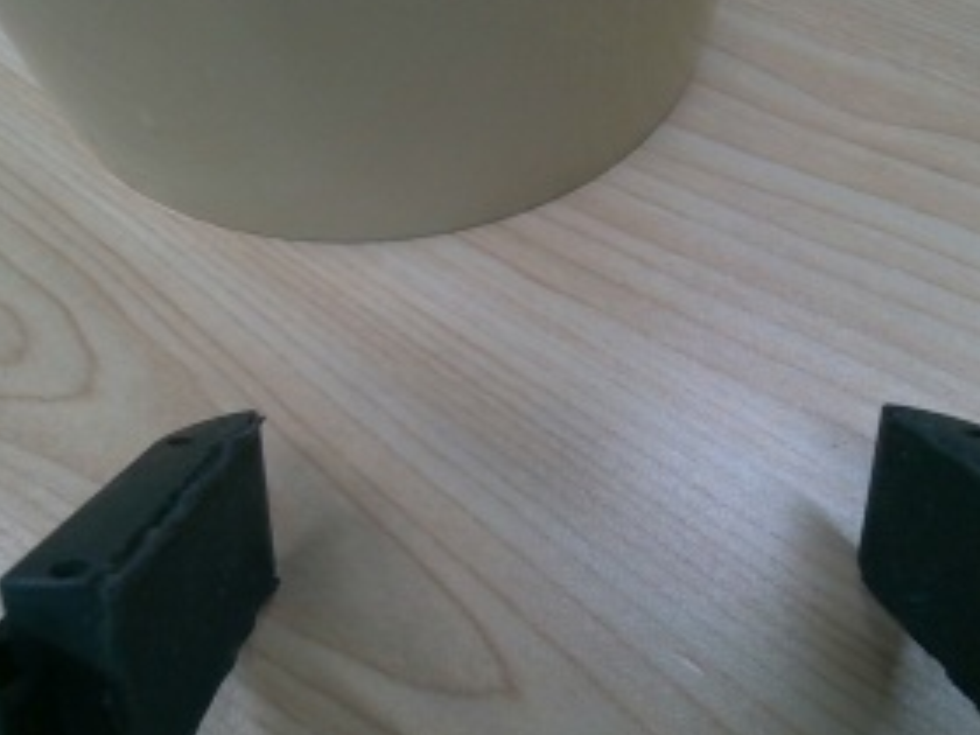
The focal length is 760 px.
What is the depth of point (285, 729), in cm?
9.1
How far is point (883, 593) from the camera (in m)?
0.096
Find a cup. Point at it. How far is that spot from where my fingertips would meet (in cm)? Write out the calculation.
Where the fingertips would meet: at (562, 439), depth ≈ 11.2 cm
Cup: at (330, 106), depth ≈ 10.2 cm
Ahead = object depth − fingertip depth = 10.2 − 11.2 = -1.0 cm
Right of the fingertips ≈ -3.2 cm
Down from the fingertips ≈ -4.5 cm
Total distance = √(ahead² + right² + down²) = √((-1.0)² + (-3.2)² + (-4.5)²) = 5.6 cm
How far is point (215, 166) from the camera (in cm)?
11.4
